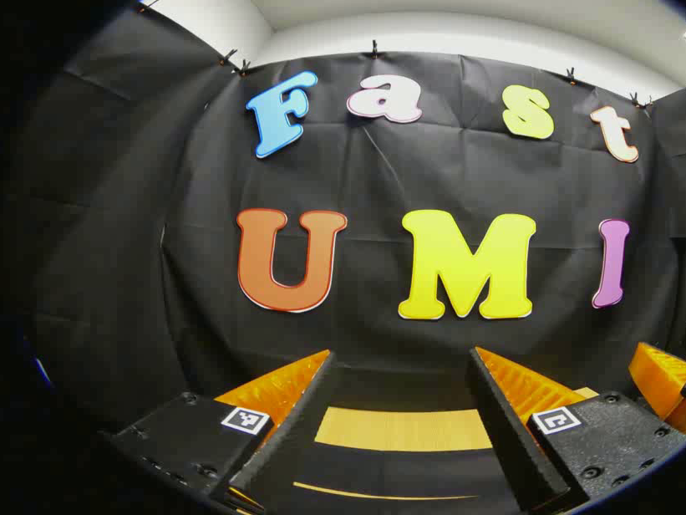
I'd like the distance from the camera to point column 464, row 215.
Approx. 55.8 centimeters.

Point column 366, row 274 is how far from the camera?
Approx. 61.1 centimeters.

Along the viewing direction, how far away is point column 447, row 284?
Approx. 56.7 centimeters.

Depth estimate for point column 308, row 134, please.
Approx. 63.7 centimeters.

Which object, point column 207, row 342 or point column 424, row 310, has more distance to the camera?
Point column 207, row 342.

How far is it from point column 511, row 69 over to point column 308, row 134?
Approx. 67.2 centimeters.

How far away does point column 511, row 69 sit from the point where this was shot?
Approx. 50.6 centimeters.

